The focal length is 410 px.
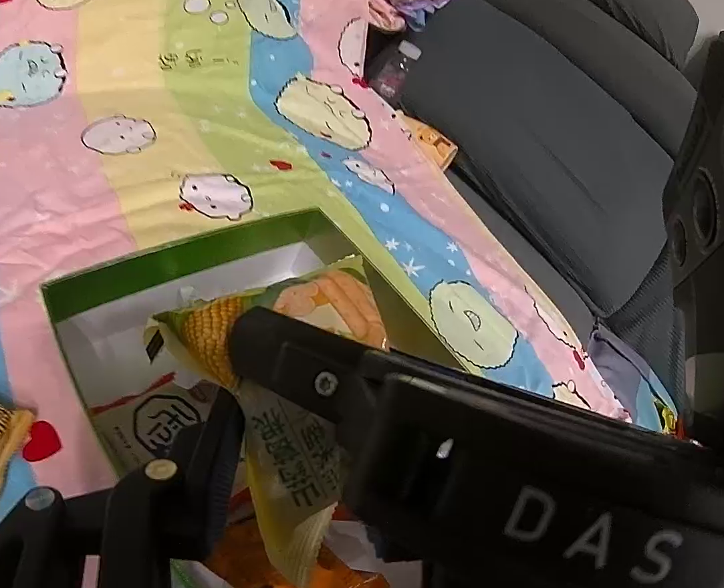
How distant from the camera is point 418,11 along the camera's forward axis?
645 mm

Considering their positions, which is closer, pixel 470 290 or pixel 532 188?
pixel 470 290

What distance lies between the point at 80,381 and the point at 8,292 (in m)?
0.094

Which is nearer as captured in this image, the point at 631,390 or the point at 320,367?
the point at 320,367

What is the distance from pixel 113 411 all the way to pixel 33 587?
0.184m

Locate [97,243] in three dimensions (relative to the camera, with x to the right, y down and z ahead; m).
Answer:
(-0.204, -0.040, 0.269)

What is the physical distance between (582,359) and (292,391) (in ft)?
1.866

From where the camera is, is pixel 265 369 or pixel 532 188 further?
pixel 532 188

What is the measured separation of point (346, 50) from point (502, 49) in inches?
12.37

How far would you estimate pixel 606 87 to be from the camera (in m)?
0.650

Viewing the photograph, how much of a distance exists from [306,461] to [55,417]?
18.3cm

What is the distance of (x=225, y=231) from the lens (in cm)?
24.6

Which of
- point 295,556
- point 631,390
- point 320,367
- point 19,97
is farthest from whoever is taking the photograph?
point 631,390

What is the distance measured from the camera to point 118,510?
57mm

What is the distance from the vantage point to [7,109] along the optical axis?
0.303m

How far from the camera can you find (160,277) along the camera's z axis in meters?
0.231

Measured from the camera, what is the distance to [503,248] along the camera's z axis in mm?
605

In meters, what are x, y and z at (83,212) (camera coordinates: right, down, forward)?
(-0.229, -0.069, 0.279)

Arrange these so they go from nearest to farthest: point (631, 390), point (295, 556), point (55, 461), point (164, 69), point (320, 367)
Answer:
point (320, 367), point (295, 556), point (55, 461), point (164, 69), point (631, 390)

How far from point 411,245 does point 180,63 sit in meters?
0.387

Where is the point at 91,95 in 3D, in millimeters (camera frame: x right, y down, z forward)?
(-320, -247, 377)

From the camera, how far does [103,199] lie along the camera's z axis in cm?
29.7

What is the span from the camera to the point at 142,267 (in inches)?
8.37
